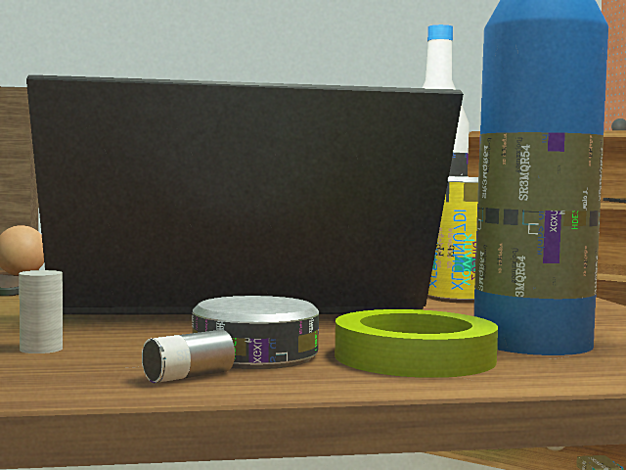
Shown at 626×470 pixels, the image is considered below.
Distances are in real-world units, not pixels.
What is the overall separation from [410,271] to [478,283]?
111 mm

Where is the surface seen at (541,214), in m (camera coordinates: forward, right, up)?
(0.579, 0.158, 0.014)

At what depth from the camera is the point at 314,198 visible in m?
0.68

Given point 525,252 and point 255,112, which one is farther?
point 255,112

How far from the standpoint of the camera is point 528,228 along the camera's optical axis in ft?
1.91

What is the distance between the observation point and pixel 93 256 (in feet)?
2.23

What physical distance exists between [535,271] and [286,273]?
0.717 ft

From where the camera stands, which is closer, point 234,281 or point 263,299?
point 263,299

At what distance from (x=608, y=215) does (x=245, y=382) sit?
1.84 metres

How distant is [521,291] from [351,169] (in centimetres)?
16.8

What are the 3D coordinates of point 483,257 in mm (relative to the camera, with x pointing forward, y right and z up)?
(610, 125, -16)

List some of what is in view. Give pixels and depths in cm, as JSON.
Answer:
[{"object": "cylinder", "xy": [40, 311], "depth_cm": 55.7}, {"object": "ball", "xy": [21, 250], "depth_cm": 91.4}]

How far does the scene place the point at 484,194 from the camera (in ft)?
2.00

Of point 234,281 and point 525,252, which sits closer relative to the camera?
point 525,252

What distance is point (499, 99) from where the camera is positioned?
0.59 metres

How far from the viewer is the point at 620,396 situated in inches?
19.11

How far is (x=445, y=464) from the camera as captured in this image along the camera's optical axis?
2.11 meters

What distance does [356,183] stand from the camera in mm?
673
